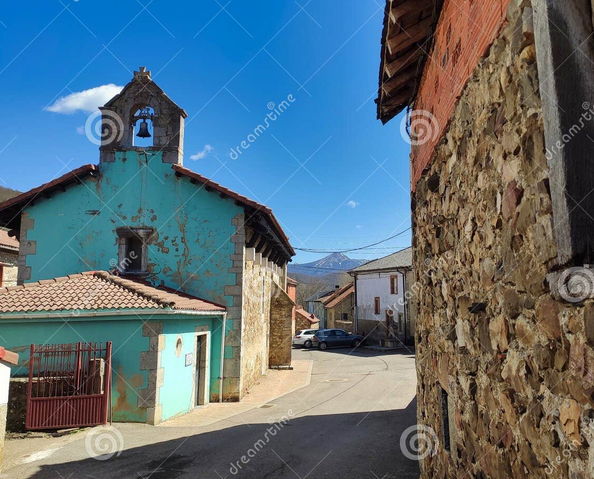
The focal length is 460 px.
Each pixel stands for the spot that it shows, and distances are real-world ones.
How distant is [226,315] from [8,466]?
6524 mm

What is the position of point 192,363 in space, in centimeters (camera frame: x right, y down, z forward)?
(-268, 324, 1266)

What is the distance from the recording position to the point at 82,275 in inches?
509

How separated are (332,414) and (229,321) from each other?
4.06m

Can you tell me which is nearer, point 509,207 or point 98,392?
point 509,207

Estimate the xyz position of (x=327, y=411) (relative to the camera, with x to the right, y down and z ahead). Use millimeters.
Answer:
(784, 4268, 11731)

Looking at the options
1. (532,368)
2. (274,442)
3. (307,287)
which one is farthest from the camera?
(307,287)

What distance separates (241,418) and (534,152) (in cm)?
1073

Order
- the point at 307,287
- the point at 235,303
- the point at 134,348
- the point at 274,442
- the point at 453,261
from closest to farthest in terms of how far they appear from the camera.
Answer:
the point at 453,261 → the point at 274,442 → the point at 134,348 → the point at 235,303 → the point at 307,287

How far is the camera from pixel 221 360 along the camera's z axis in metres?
13.6

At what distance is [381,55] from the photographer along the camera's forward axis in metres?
5.01

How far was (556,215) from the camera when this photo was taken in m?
1.71

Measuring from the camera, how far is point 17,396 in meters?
10.1

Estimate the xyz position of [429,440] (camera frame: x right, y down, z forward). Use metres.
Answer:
(1.46, 2.20, 5.06)

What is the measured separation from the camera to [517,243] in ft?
7.01

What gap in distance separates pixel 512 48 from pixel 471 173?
977 millimetres

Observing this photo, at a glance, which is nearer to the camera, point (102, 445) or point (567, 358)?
point (567, 358)

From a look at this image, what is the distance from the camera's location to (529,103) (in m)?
1.98

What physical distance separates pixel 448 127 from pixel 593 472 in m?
2.83

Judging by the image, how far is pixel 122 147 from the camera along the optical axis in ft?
46.2

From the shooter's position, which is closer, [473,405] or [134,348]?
[473,405]

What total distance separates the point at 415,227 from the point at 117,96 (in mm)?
11339

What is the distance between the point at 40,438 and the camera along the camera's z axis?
9.47 m
